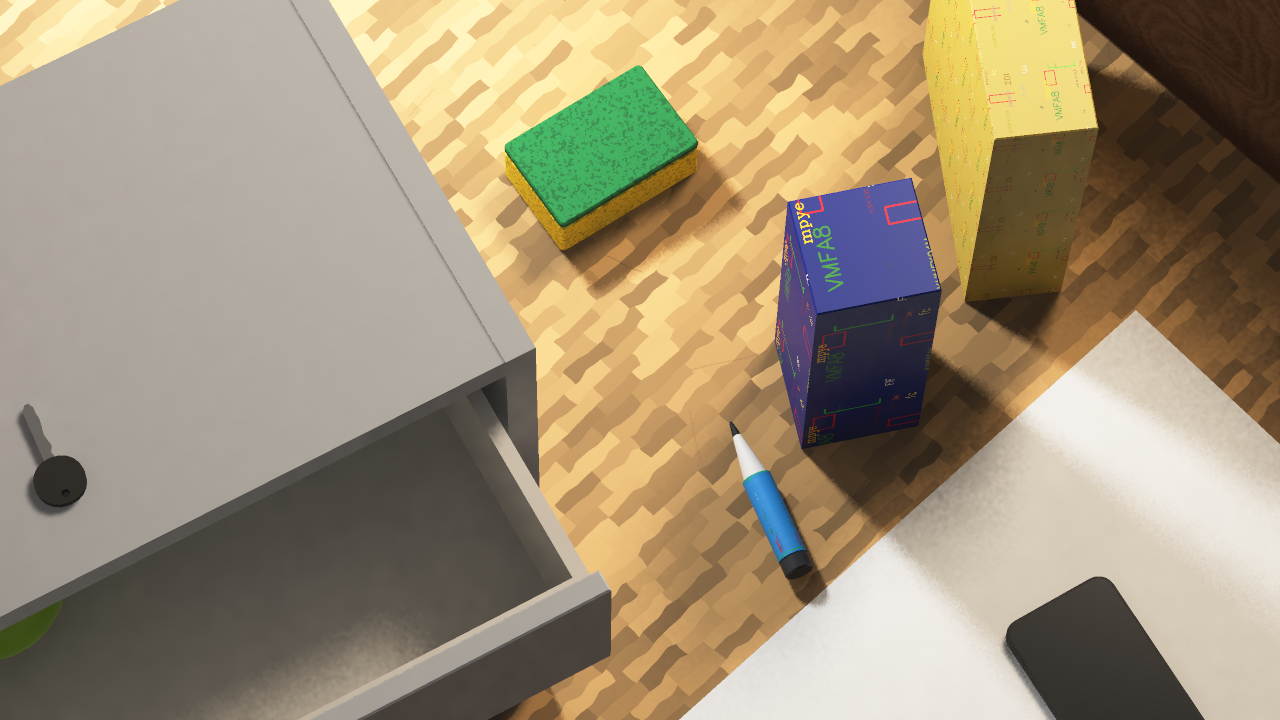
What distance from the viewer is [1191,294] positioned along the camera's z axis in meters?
2.701

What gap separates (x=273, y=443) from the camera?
2.155 metres

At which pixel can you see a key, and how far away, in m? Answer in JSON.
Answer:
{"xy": [54, 469], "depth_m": 2.145}

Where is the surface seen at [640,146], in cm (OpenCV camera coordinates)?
(0.0, -12.6, 269.3)

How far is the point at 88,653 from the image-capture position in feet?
7.311

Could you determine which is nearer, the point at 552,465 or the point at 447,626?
the point at 447,626

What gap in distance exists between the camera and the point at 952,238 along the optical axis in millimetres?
2714

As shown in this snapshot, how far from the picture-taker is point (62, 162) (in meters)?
2.212

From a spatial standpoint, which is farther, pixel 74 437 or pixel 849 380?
pixel 849 380

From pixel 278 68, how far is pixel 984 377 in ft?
1.984

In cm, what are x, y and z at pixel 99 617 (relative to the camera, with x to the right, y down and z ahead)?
(-26.5, 12.6, 223.6)

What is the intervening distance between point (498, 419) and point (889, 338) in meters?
0.395

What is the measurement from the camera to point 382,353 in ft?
7.132

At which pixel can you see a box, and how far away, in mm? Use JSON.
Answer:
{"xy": [856, 312], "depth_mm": 2489}

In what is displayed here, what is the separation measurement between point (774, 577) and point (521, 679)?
0.457 meters

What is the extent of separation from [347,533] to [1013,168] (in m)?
0.489

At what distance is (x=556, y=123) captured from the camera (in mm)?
2698

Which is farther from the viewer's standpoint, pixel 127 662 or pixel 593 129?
pixel 593 129

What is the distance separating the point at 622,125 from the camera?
106.22 inches
